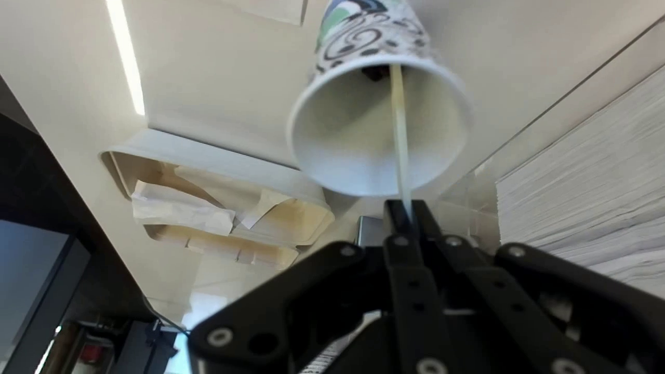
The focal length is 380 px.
Question: How far into the scene is the point at <87, 354>, counting from the camera? Answer in a sentence.
Answer: Looking through the camera, the point at <87, 354> is about 488.7 centimetres away.

Question: how much farther is the point at <243, 246> compared to the point at <545, 131>
Answer in a sentence.
Answer: Behind the point at <545, 131>, at a greater camera distance, sits the point at <243, 246>, by 29.8 centimetres.

Question: Give me the depth of the point at <294, 202>. Answer in a sentence.
Answer: Seen from the camera, the point at <294, 202> lies at a depth of 49.3 centimetres.

Question: How far into the scene is the point at <527, 248>, counting from the camera? Answer in a sentence.
Answer: The distance from the camera to the point at <527, 248> comes out to 12.1 centimetres.

